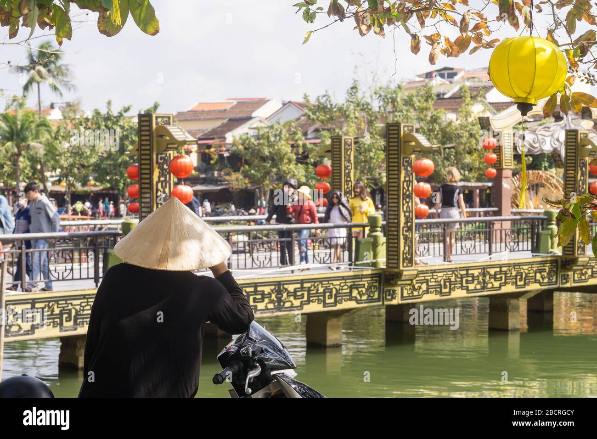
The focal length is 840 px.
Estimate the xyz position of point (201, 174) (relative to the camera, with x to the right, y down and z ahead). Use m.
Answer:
(-4.97, -2.29, 42.72)

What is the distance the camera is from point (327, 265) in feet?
38.0

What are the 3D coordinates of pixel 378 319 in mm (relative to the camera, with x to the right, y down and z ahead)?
(1551, 1942, 16172)

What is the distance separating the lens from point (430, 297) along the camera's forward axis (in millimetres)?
12516

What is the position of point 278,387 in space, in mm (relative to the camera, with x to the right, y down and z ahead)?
(-82, 702, 3494)

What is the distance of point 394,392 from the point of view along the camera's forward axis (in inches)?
419

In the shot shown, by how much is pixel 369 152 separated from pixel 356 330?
46.6ft

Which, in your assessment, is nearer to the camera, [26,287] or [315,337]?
[26,287]

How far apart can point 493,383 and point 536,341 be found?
318 cm

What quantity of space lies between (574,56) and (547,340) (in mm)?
10301

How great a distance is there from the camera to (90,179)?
39125 millimetres

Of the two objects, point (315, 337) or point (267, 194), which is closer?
point (315, 337)

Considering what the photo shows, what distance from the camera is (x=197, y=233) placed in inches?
131

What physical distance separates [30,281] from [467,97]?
72.7ft

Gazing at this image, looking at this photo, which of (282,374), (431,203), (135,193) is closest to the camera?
(282,374)

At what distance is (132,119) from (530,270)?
26.6 m

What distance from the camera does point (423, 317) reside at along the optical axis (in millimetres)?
14914

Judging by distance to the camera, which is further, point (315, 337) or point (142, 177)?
point (315, 337)

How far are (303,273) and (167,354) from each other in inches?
329

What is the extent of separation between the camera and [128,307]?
3096mm

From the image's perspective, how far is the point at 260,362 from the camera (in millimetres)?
3473

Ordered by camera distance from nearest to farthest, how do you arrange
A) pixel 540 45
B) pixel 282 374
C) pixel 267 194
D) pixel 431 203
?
1. pixel 282 374
2. pixel 540 45
3. pixel 431 203
4. pixel 267 194

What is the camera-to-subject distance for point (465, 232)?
14.8m
